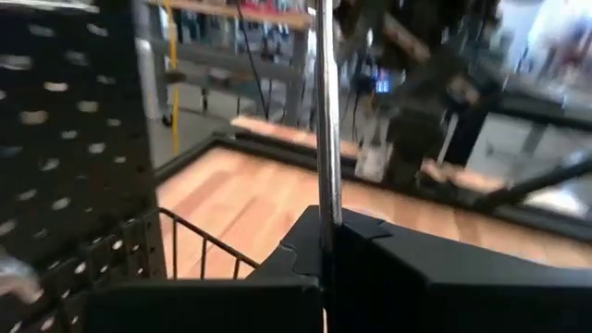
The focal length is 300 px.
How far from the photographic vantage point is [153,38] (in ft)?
8.128

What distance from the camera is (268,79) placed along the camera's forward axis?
2.072m

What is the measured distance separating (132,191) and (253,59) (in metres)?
2.081

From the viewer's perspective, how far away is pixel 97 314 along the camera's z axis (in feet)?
0.123

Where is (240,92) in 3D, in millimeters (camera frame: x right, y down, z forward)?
(-448, -602, 2329)

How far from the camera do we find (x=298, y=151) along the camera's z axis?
609 mm

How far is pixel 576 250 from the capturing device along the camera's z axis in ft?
1.516

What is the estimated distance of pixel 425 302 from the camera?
4.4 cm

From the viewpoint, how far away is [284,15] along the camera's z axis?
1.819 metres

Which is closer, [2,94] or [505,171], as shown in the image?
[2,94]

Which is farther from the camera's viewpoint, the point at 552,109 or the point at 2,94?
the point at 552,109

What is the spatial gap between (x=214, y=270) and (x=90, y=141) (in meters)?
0.218

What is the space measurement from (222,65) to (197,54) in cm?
21.5

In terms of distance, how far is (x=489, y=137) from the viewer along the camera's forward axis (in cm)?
306.8

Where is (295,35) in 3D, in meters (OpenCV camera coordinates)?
(-0.019, -0.843, 1.880)

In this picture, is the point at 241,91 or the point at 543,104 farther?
the point at 241,91

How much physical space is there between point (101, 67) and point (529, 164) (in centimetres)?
348.5
